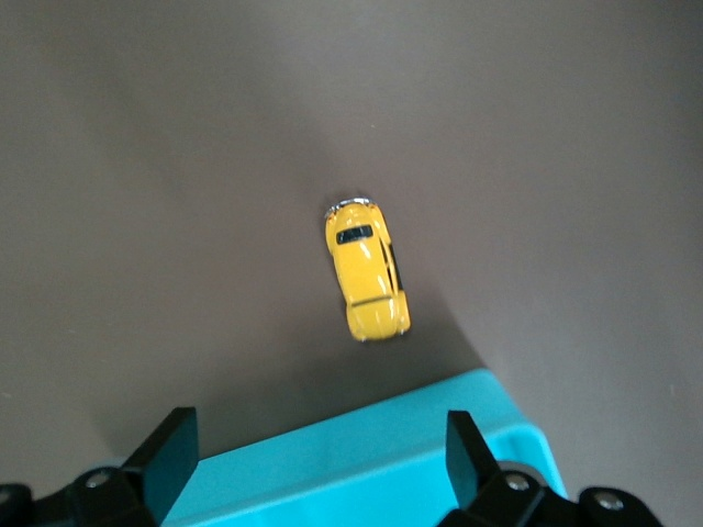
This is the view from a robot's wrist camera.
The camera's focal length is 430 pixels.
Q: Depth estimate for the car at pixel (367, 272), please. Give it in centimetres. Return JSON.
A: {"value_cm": 31.2}
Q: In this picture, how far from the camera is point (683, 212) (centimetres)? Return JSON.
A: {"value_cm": 31.3}
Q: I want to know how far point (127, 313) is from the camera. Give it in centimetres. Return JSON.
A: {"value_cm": 35.6}
